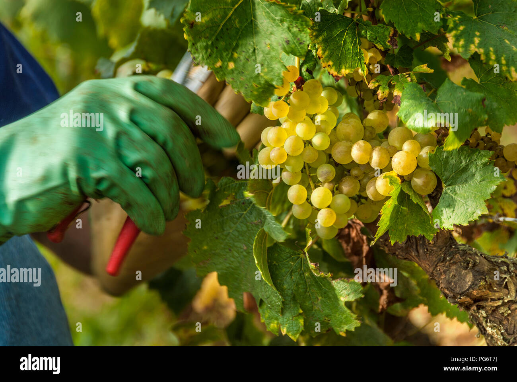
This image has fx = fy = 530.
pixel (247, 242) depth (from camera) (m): 0.397
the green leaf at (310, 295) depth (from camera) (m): 0.387
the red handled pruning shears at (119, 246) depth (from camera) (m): 0.353
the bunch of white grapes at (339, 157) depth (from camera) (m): 0.335
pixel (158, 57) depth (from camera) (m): 0.551
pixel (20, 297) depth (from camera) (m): 0.473
